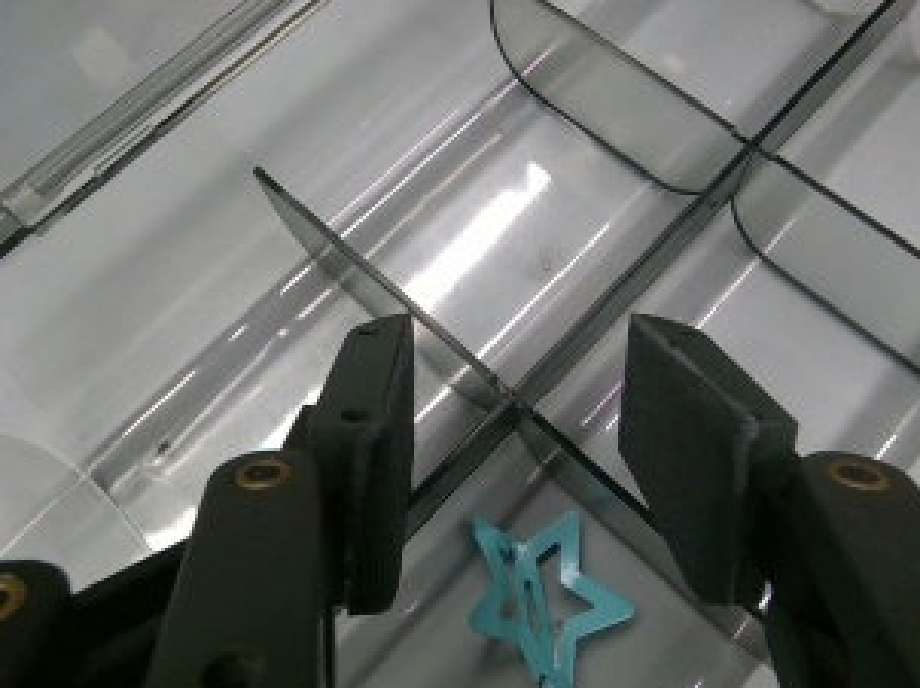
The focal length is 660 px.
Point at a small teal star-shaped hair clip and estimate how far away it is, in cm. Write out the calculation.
Pixel: (549, 649)
Edges: (475, 524), (587, 632)
Span in pixels = sqrt((587 - 475)^2 + (632 - 524)^2) = 156 px
Real span ≈ 2.5 cm
Distance from the camera = focal length * real span / span in pixels = 660 * 2.5 / 156 = 10.6 cm
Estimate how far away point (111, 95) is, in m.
0.152
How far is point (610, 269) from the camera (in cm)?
13.0
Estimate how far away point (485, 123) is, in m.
0.143
